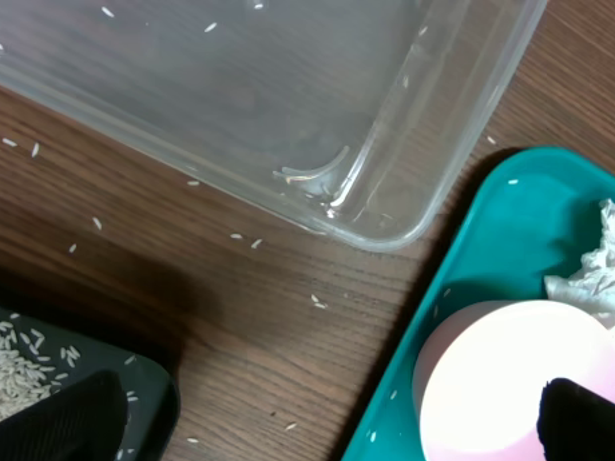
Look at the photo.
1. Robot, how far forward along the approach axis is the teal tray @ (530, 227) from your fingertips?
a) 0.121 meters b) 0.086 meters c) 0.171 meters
c)
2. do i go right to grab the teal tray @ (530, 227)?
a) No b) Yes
b)
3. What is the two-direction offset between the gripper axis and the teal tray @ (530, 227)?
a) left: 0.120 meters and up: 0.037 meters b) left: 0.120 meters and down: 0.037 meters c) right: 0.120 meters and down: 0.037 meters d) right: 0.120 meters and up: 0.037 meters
c)
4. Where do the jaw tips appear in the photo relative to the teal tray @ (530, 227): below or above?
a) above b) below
b)
